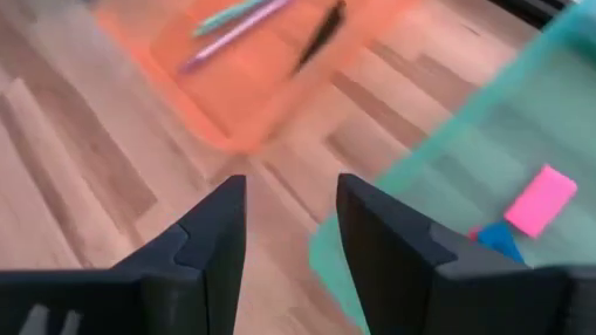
[request] Which of the blue eraser at (495, 236) and the black pen is at the greater distance from the camera?
(1) the black pen (2) the blue eraser
[reply] (1) the black pen
[request] How far is the blue eraser at (495, 236) located from the black pen at (335, 16)?
(1) 7.7 centimetres (2) 21.4 centimetres (3) 12.8 centimetres (4) 4.6 centimetres
[reply] (2) 21.4 centimetres
[request] Estimate the physical length of the pink eraser at (548, 193) from the picture.
(1) 2.7 centimetres (2) 9.1 centimetres (3) 5.0 centimetres (4) 16.6 centimetres
[reply] (3) 5.0 centimetres
